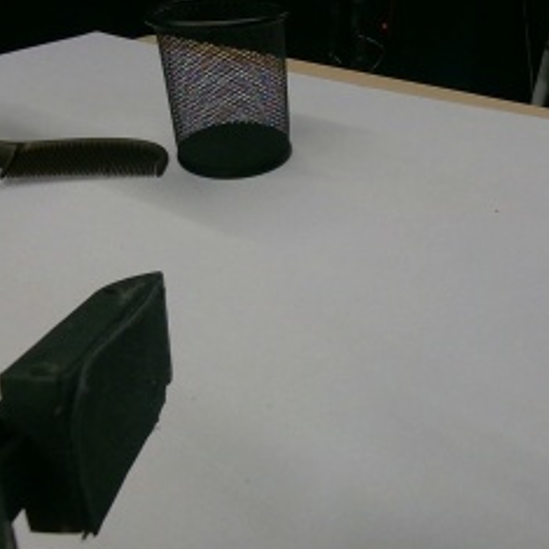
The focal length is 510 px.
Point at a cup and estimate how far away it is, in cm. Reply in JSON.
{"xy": [220, 29], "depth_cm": 28.0}
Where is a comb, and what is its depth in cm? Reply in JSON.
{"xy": [73, 157], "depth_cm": 35.5}
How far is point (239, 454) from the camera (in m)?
0.181
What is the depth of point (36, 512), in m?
0.066
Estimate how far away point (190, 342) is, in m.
0.224
